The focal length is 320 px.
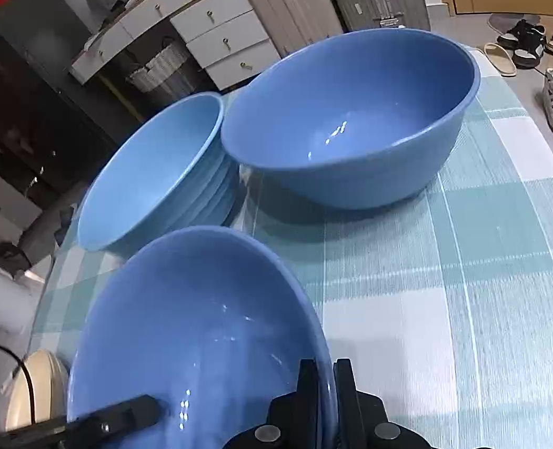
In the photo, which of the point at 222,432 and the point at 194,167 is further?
the point at 194,167

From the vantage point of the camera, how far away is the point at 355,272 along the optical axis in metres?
0.201

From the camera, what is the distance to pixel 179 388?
18.0 cm

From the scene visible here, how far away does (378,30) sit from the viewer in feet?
0.715

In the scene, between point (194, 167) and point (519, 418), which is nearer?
point (519, 418)

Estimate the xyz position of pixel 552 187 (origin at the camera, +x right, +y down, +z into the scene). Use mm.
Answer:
(189, -38, 165)

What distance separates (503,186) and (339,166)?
0.134 meters

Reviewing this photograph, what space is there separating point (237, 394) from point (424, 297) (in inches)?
4.89

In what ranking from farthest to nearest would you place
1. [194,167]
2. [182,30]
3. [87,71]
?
[87,71] > [182,30] > [194,167]

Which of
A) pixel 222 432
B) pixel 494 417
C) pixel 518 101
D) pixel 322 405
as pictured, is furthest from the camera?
pixel 518 101

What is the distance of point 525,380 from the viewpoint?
11.4 cm

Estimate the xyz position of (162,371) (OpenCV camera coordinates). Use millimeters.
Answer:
(-76, 89, 182)

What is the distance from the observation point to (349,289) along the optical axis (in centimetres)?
19.6

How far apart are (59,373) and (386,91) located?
1.348 feet

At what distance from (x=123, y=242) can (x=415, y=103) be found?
0.771 ft

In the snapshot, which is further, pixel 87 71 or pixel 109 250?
pixel 87 71

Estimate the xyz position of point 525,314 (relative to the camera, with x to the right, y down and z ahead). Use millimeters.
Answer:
(136, 43, 133)

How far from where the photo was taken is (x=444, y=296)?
0.164 meters

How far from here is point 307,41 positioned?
124.3cm

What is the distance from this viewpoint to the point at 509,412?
0.109 metres

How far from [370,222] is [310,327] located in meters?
0.133

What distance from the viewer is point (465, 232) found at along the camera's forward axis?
0.591 feet

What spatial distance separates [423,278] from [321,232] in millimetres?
83
